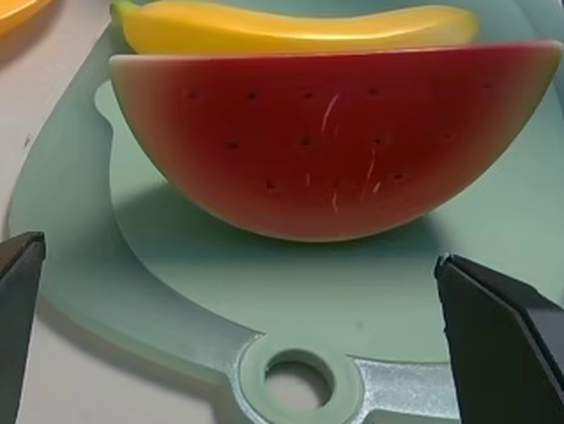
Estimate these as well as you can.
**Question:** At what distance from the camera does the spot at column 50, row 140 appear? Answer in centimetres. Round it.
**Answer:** Depth: 24 centimetres.

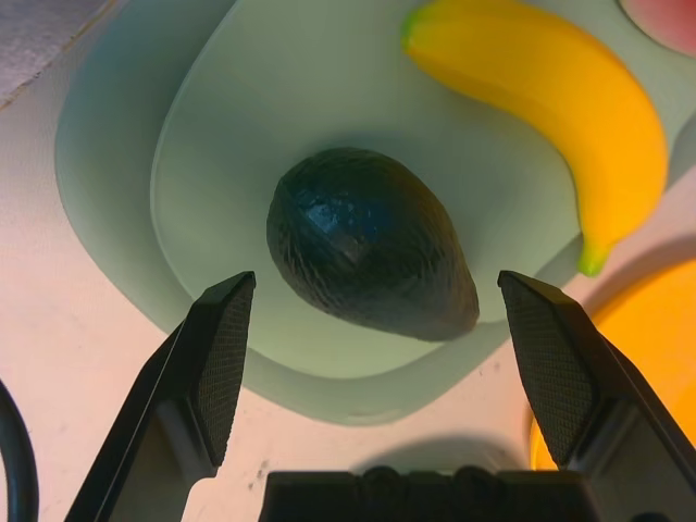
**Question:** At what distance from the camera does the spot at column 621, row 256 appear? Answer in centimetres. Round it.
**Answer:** Depth: 21 centimetres.

